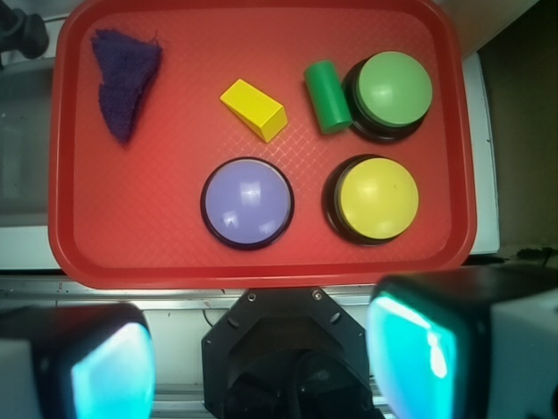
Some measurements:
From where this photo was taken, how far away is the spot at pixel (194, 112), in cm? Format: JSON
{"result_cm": 28.1}
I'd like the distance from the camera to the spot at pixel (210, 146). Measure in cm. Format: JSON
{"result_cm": 28.0}
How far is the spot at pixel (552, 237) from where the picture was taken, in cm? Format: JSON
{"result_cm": 24.9}
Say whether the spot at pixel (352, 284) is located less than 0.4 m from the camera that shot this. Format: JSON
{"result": true}
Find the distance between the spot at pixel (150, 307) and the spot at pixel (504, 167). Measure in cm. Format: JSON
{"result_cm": 38.3}
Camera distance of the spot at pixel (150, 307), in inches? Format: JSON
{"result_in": 10.5}
